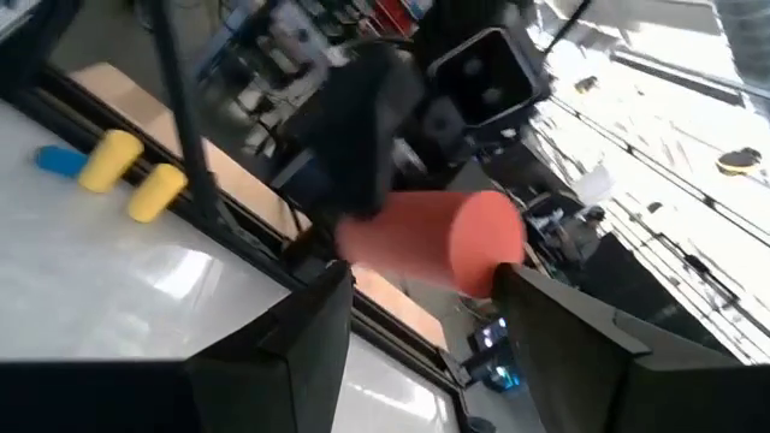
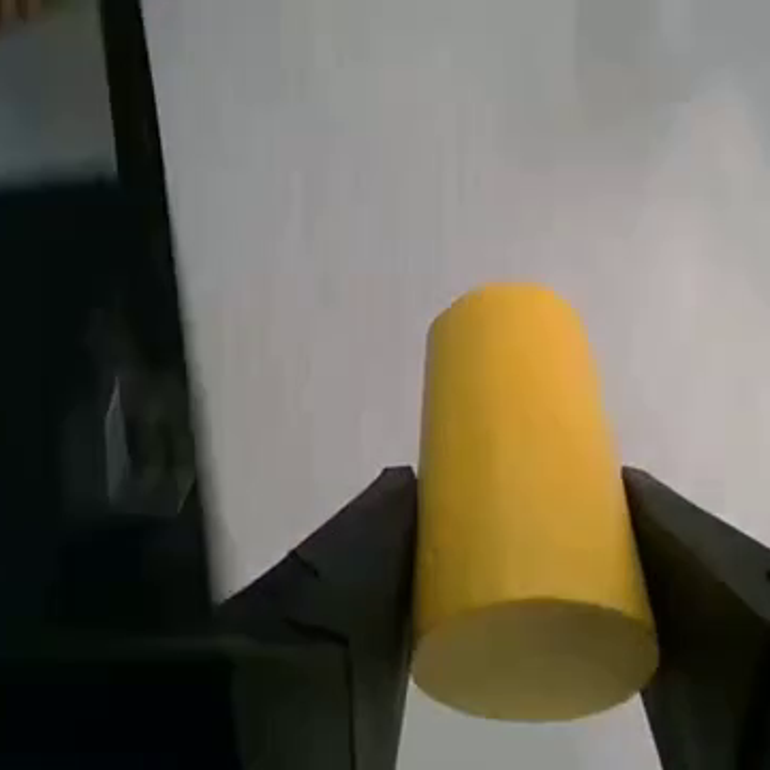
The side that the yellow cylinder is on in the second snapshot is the right.
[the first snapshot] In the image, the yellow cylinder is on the left.
